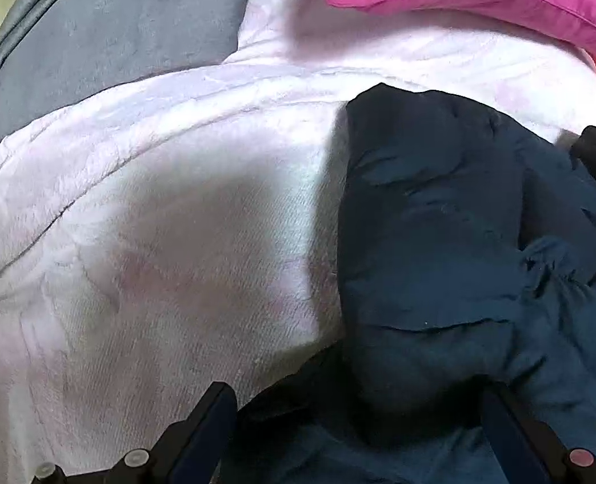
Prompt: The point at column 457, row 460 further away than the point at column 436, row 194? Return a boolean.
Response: false

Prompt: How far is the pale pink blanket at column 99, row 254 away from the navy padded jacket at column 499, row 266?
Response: Straight line: 18.2 centimeters.

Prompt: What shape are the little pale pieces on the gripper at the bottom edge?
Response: They are small and round, like buttons or screw heads.

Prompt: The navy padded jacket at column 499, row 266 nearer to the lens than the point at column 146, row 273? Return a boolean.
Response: true

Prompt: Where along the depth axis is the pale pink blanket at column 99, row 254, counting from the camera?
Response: 16.0 centimeters or so.

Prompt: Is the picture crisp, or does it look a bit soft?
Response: It looks a bit soft, with fine detail smoothed over.

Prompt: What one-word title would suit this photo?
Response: Laundry

